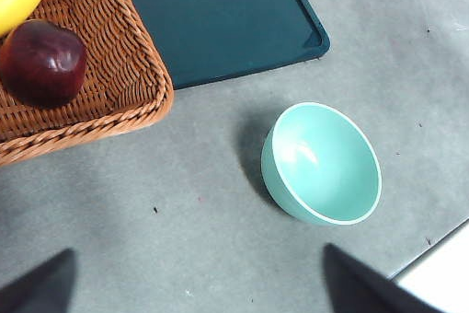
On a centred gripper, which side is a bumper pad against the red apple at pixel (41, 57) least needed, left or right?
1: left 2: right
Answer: 2
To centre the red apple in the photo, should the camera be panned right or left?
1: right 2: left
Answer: 2
